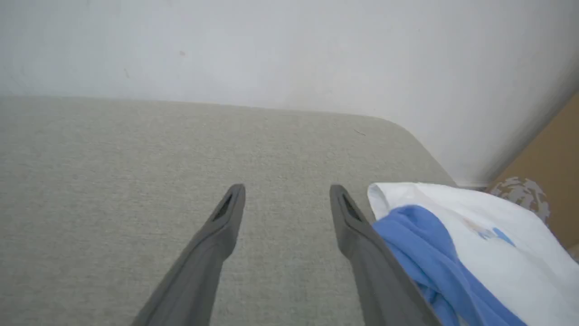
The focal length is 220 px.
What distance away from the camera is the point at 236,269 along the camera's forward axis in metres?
0.164

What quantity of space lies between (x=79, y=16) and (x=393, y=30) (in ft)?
1.967

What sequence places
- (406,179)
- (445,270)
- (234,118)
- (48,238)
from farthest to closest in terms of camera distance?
(234,118)
(406,179)
(48,238)
(445,270)

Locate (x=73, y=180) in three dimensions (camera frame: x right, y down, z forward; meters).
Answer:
(-0.200, 0.018, 0.203)

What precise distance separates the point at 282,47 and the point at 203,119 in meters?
0.241

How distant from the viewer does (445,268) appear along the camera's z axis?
12.8 cm

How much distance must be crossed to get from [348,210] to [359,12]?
0.449 m

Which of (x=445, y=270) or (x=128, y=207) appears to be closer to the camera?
(x=445, y=270)

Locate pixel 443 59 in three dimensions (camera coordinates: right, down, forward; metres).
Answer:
(0.336, -0.219, 0.468)

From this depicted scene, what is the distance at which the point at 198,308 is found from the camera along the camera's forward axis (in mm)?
60

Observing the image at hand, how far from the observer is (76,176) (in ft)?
0.677

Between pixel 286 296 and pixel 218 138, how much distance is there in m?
0.198

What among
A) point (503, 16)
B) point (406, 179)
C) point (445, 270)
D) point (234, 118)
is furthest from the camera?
point (503, 16)

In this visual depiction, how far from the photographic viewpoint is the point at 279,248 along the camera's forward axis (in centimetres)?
18.0

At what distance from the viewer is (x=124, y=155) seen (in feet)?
0.779

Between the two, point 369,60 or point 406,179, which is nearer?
point 406,179

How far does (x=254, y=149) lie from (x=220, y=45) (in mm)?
292

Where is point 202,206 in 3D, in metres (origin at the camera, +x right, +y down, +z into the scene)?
(-0.076, 0.040, 0.200)

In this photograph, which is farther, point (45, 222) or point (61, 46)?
point (61, 46)

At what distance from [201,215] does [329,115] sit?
28.0 cm

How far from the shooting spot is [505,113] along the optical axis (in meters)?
0.558

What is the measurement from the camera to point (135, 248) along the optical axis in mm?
165

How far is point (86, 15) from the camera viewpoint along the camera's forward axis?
0.398 metres
